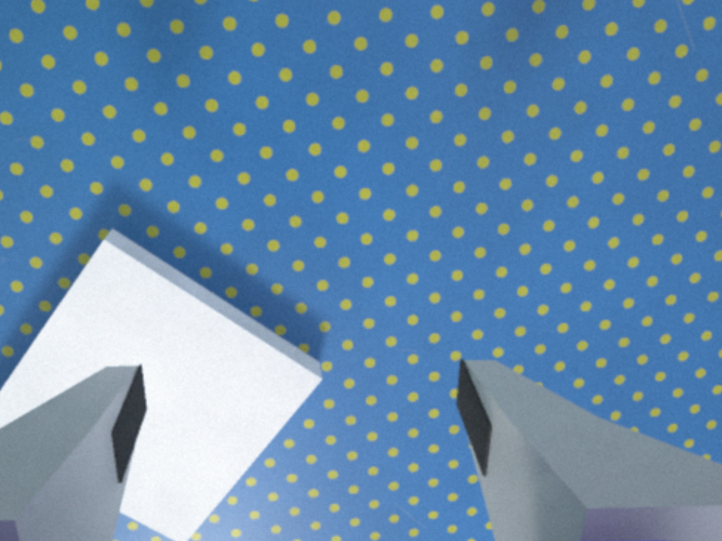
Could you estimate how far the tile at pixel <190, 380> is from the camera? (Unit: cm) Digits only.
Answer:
17.1
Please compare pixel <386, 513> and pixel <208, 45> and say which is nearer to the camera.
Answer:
pixel <208, 45>
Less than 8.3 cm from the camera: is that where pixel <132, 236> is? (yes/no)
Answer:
No
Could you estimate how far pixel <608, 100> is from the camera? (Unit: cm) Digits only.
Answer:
16.9
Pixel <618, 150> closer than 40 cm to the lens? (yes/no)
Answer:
Yes
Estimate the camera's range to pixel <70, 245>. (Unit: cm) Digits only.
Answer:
16.4
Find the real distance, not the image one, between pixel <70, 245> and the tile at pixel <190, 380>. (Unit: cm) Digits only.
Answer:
4.5
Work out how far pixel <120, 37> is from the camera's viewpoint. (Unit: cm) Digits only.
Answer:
14.9
